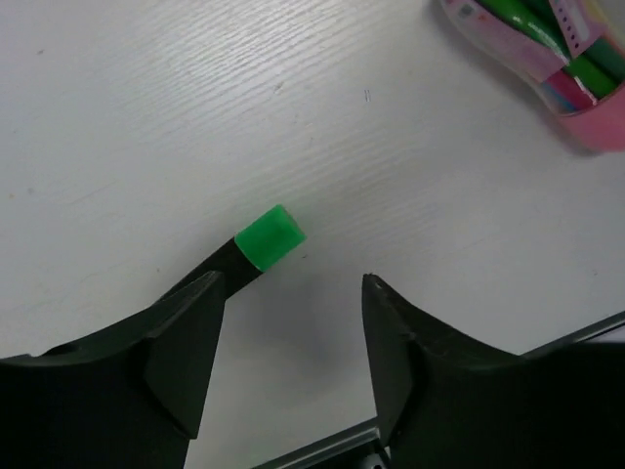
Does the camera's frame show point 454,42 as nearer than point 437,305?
Yes

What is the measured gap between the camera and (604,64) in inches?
6.99

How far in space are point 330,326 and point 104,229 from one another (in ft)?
0.50

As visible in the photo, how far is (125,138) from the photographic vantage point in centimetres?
21.1

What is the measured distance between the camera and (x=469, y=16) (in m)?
0.18

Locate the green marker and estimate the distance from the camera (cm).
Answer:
[269,237], 21.6 cm

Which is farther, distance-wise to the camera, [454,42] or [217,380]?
[217,380]

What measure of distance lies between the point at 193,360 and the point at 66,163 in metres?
0.16

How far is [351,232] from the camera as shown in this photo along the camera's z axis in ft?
0.76

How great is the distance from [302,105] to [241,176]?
0.172 feet

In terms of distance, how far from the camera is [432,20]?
203mm

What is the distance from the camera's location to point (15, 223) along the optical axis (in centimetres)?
22.1

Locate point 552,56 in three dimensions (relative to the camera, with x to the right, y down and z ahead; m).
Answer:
(0.115, -0.084, 0.176)

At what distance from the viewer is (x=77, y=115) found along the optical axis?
207 mm

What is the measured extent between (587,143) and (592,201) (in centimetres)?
5.0

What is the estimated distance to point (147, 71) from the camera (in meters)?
0.20

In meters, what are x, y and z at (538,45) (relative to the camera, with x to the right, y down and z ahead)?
(0.107, -0.088, 0.174)

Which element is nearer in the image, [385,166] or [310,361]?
[385,166]
